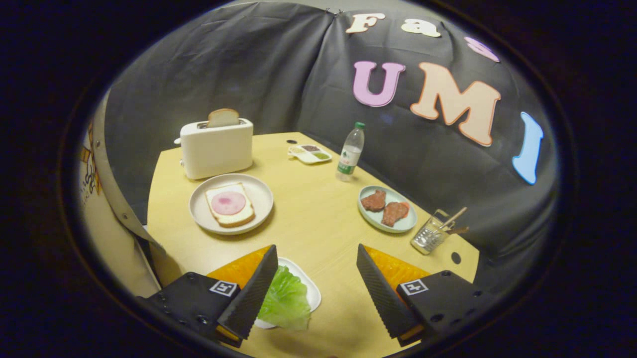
Where along the depth axis is point (353, 78), counting from the camera, in cm? Roughly is fine.
Answer: Around 66 cm
For this image, determine the depth of the greens at (286, 300). Measure in cm. Roughly is fine.
Answer: Around 19 cm
camera to point (251, 189) distance pls
Measure in cm. Roughly is fine.
Answer: Around 40 cm
Depth difference? the slice at (223, 117) vs. the small white tray at (312, 294). Measure in cm. Roughly is fine.
Answer: Around 11 cm
how far is it the slice at (223, 117) to the small white tray at (312, 294)
Measure in cm. Roughly is fine.
Answer: Around 49 cm
Distance from camera: which is greater, point (204, 114) or the plate at (258, 199)?
Answer: Point (204, 114)
